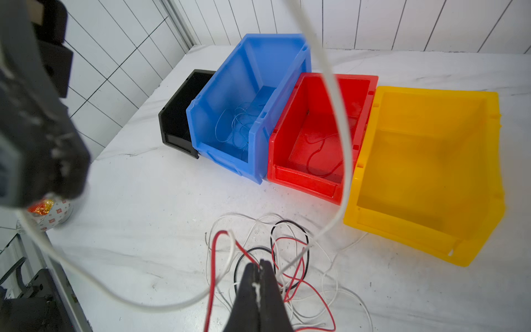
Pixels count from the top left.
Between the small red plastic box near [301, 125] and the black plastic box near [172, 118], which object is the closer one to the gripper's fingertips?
The small red plastic box

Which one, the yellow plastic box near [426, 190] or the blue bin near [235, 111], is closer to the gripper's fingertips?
The yellow plastic box

